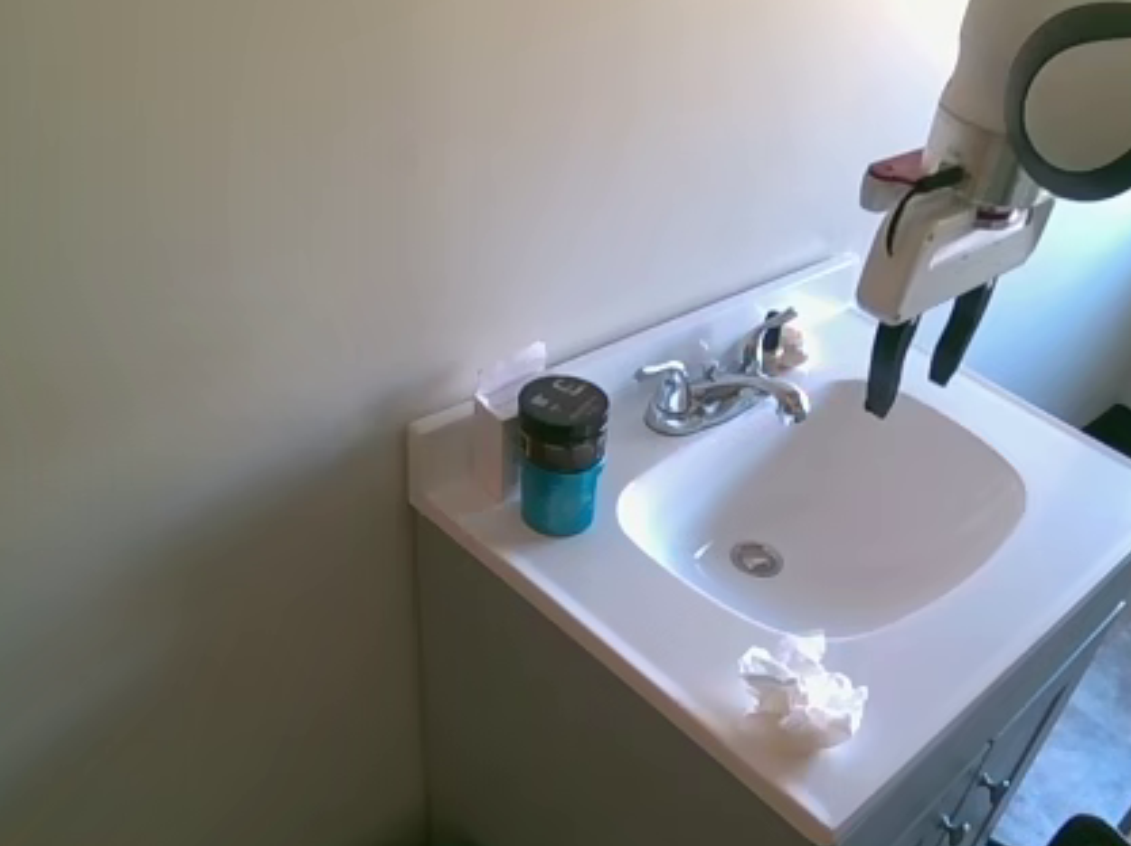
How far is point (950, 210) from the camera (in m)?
0.704
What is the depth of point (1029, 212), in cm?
79.1
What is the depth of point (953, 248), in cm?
73.2
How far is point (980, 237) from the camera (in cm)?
75.4
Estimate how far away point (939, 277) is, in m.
0.737
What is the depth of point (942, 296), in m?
0.756
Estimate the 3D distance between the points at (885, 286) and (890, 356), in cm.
8.0
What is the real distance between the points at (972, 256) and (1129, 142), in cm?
20.0
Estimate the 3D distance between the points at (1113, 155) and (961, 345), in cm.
28.7
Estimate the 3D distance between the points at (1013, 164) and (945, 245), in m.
0.065
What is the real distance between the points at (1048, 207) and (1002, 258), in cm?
5.2
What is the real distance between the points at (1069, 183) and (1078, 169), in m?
0.012
